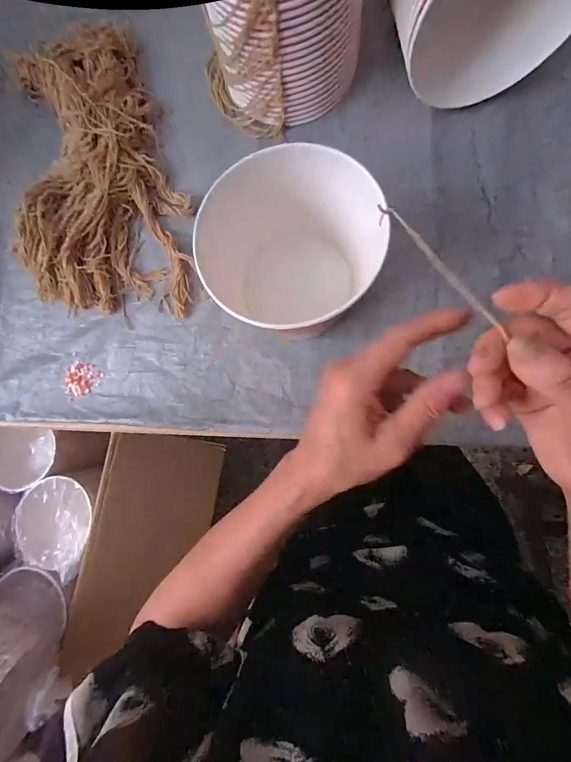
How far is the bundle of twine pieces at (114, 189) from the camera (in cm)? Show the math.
Edge pixels: (106, 23), (106, 313)
Real size ≈ 38.1 cm
Apparent size = 313 − 23 = 290 px
Focal length ≈ 350 px
Depth = focal length × real size / apparent size = 350 × 38.1 / 290 = 46.0 cm
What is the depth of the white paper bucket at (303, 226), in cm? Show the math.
Edge pixels: (192, 234), (390, 234)
Real size ≈ 20.5 cm
Apparent size = 390 − 192 = 198 px
Depth = focal length × real size / apparent size = 350 × 20.5 / 198 = 36.2 cm
